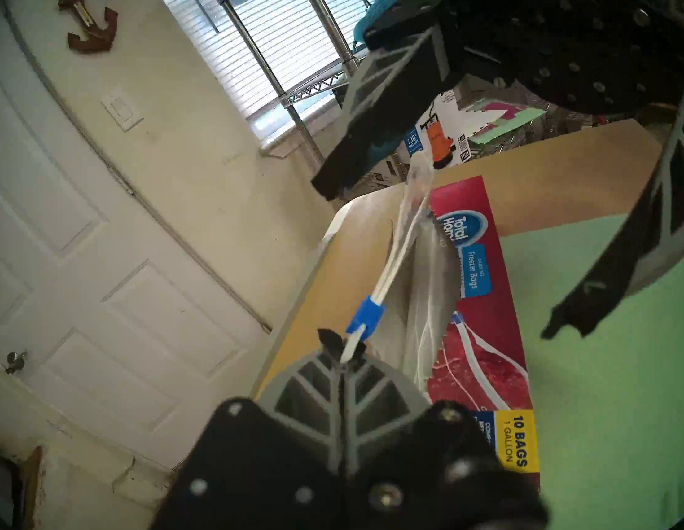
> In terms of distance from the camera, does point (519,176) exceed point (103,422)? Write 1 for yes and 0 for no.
0
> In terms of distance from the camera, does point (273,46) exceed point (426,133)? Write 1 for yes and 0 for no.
1
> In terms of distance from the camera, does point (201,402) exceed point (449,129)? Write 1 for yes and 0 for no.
1
